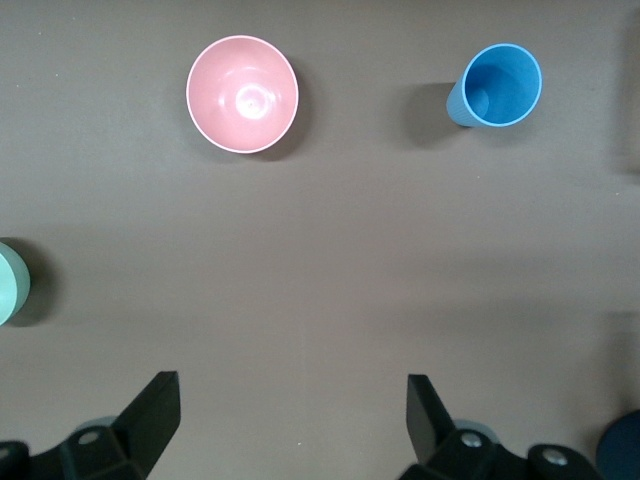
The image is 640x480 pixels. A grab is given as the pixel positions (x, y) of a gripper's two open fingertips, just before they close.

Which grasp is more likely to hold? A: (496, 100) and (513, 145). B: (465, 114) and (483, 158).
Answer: A

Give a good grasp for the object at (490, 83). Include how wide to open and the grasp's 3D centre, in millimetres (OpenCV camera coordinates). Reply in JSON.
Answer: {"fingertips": [[475, 51], [483, 134]], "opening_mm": 90, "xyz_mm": [174, -164, 427]}

